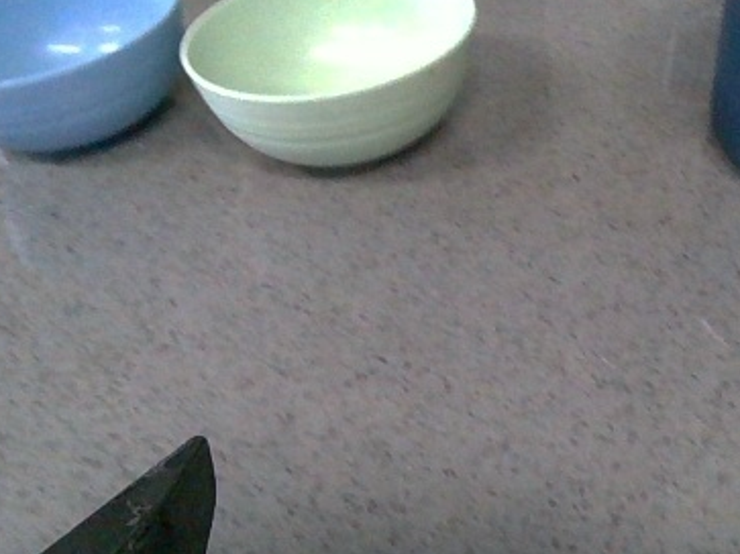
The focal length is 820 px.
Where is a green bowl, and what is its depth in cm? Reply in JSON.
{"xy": [329, 66], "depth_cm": 41.3}
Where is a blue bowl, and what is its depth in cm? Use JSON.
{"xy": [39, 90], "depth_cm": 35.0}
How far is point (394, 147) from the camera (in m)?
0.355
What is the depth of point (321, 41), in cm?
41.3
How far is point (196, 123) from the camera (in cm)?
41.5
